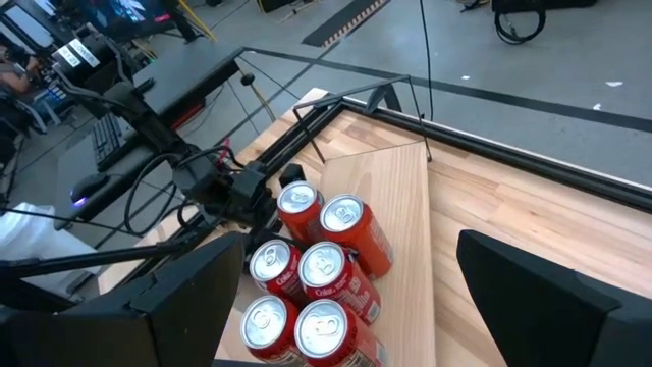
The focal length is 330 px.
Operator: Determine the left-right offset of the red can at (270, 315) from the fingertips. Answer in mm.
Robot: left: 67
Operator: Along the approach direction, how far is the red can at (270, 315) past the fingertips? Answer in mm. Leave out the unit.
Robot: 180
Operator: In the robot's wrist image, does the tool tip move up or down to aim at the red can at (270, 315)?
Robot: down
